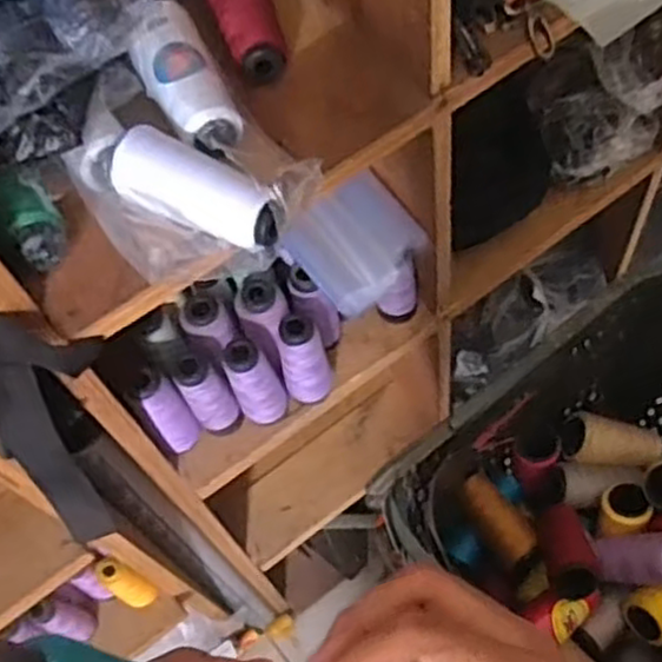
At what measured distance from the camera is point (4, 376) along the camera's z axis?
593 mm

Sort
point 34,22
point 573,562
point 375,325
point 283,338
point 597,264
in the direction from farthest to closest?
point 597,264 > point 375,325 > point 283,338 > point 573,562 > point 34,22

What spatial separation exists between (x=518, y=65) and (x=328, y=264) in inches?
9.23

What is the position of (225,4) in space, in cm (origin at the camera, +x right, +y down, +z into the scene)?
(-7.0, -22.5, 66.7)

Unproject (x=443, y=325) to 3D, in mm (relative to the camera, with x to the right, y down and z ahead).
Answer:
(128, -2, 919)

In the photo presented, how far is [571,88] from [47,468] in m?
0.639

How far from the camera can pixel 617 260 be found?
1.106 metres

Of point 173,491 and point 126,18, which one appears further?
point 173,491

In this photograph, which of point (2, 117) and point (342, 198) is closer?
point (2, 117)

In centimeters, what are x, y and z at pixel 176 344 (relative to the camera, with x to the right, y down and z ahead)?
(-14.3, 2.0, 81.2)

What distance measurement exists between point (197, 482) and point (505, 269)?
41.6cm

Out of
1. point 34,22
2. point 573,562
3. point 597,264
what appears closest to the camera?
point 34,22

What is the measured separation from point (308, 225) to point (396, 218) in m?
0.083

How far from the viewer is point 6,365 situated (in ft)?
1.930

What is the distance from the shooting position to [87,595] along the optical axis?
3.348 ft

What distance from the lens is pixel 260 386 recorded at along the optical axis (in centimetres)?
79.8

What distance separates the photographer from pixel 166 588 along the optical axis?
103.8 cm

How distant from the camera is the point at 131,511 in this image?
1019mm

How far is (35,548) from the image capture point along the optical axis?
786 mm

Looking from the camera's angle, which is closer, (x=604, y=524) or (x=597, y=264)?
(x=604, y=524)

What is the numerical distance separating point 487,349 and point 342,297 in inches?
13.12

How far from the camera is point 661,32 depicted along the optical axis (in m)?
0.840

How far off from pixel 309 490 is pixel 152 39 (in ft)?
2.166
